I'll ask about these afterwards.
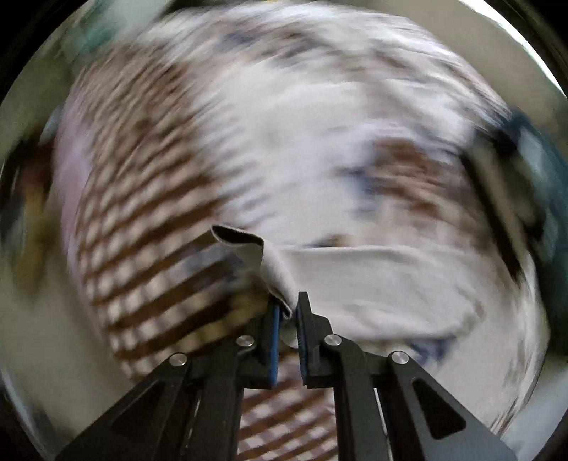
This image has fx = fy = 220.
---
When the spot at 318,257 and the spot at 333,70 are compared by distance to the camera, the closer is the spot at 318,257.
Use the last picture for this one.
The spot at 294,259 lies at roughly 15.0 centimeters from the camera.
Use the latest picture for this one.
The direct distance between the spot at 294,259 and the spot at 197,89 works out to 23.0 centimeters.
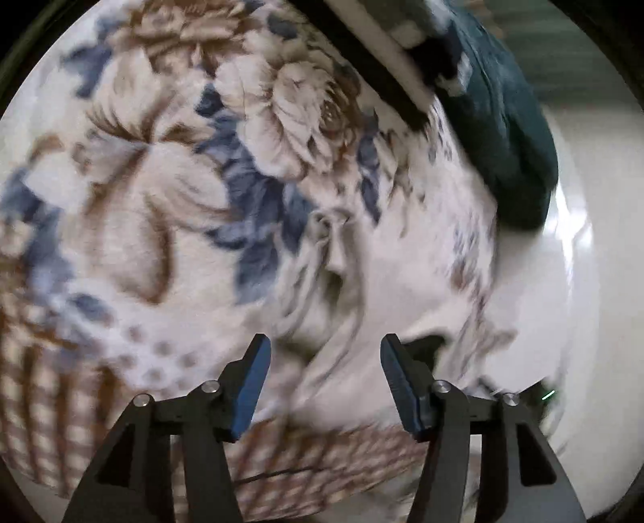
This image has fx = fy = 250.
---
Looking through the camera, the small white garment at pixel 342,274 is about 22.5 centimeters away.
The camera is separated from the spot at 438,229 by 36.3 centimeters.
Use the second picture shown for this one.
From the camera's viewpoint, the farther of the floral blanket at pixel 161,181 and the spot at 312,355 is the spot at 312,355.
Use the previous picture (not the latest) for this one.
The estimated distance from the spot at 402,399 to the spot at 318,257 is 11.3 centimeters.
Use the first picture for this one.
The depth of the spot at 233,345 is 6.9 centimeters.
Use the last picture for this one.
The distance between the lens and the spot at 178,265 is 12.9 centimeters.
